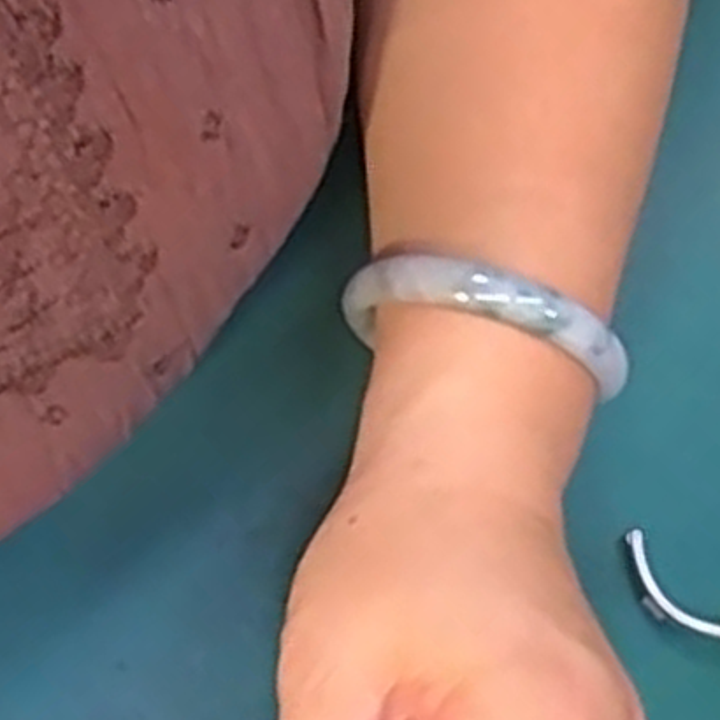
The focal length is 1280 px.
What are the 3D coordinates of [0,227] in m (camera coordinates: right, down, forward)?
(-0.067, -0.025, 0.239)

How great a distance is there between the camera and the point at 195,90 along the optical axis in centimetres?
25.3

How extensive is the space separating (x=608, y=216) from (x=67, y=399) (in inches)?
5.21

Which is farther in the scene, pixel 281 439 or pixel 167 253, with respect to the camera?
pixel 281 439

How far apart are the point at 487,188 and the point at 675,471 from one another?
109 mm

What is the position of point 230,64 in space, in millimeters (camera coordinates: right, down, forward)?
(-26, -61, 261)

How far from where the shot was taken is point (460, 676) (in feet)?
0.76

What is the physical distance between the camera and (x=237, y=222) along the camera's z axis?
284 millimetres

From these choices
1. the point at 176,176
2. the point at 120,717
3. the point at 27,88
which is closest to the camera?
the point at 27,88

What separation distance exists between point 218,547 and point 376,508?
9.0 centimetres

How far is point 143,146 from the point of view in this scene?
24.9 centimetres

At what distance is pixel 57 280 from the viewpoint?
0.26 m

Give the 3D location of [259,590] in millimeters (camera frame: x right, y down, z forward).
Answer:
(-26, 61, 337)

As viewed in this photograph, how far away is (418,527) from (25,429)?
0.10 meters

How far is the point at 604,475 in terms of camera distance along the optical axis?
34.1cm

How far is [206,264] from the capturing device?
28.4 centimetres

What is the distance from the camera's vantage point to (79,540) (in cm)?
33.3

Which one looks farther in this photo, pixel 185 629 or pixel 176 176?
pixel 185 629

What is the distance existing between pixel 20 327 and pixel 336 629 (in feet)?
0.29

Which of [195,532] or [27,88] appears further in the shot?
[195,532]

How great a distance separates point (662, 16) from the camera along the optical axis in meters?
0.31

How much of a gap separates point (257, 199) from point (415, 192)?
0.128 ft

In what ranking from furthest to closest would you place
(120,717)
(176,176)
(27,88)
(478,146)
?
1. (120,717)
2. (478,146)
3. (176,176)
4. (27,88)
